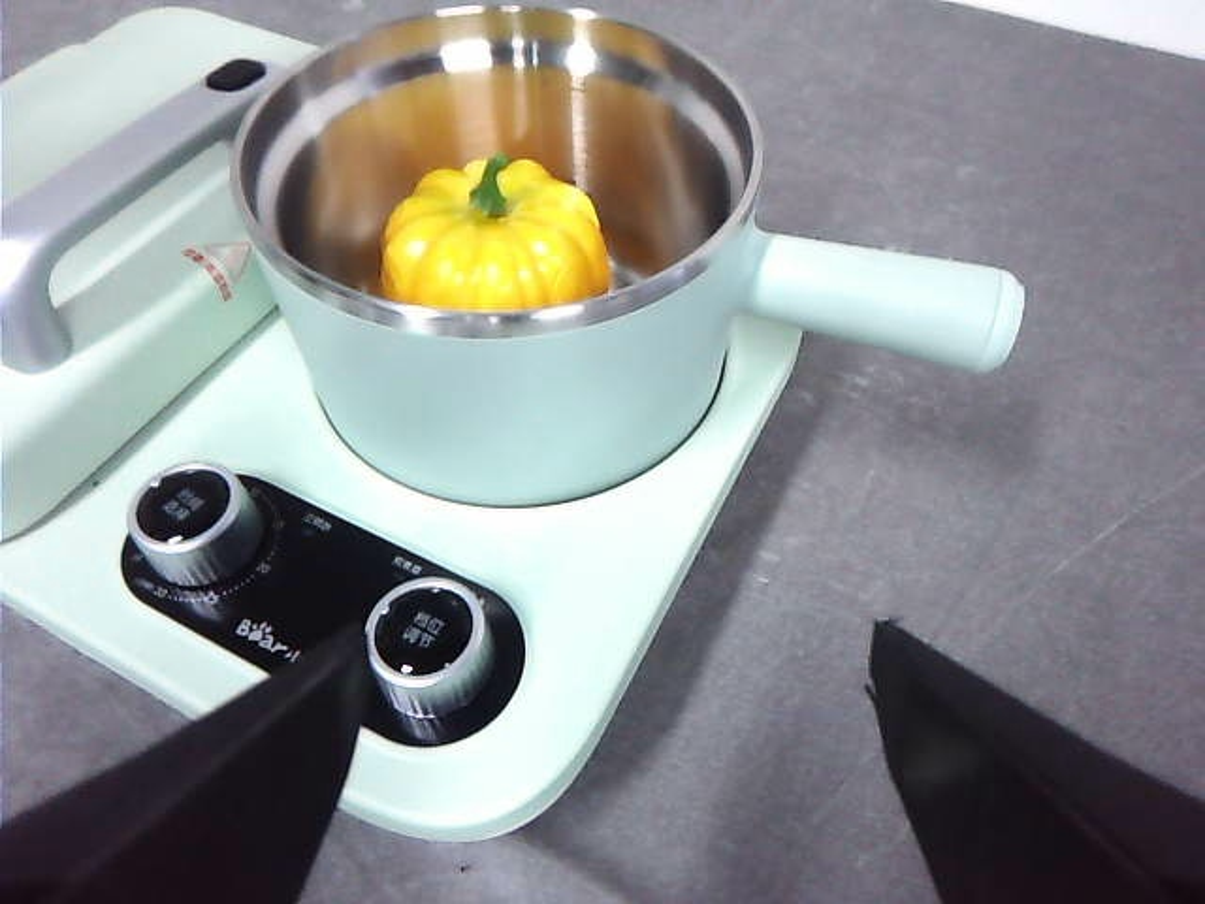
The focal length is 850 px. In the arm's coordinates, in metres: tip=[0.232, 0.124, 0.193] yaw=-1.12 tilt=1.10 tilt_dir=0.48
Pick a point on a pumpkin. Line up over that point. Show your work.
Pumpkin: pixel (496, 238)
Going straight down, the gripper lands: below the picture
Gap right in the picture ≈ -0.046 m
Gap up in the picture ≈ 0.183 m
Picture right, in the arm's axes = (cos(yaw), sin(yaw)) = (cos(-1.12), sin(-1.12)) = (0.436, -0.900)
Picture up, in the arm's axes = (-sin(yaw), cos(yaw)) = (0.900, 0.436)
Move = gap right × picture right + gap up × picture up = -0.046 × (0.436, -0.900) + 0.183 × (0.900, 0.436) = (0.145, 0.121) m
New position = tip + move = (0.232, 0.124) + (0.145, 0.121) = (0.377, 0.245) m
Distance to move = √(0.145² + 0.121²) = 0.189 m
Lined up to begin with (within 0.02 m)? 0.189 ≥ 0.02, so no
